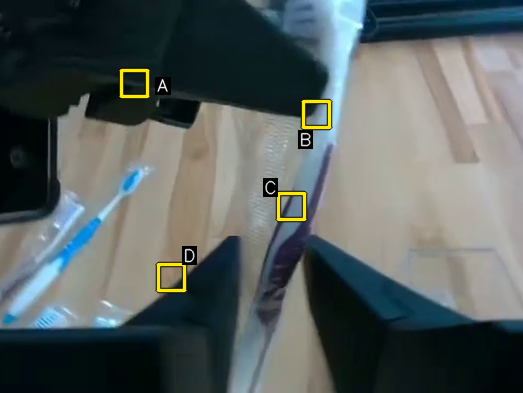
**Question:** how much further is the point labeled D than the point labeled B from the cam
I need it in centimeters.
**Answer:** 23.2 cm

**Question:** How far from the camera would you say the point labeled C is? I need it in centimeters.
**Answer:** 8.9 cm

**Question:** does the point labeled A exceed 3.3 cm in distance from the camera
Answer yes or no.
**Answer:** Yes

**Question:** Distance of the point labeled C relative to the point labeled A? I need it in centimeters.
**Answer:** 4.7 cm

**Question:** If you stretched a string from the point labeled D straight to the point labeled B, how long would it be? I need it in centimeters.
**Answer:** 26.5 cm

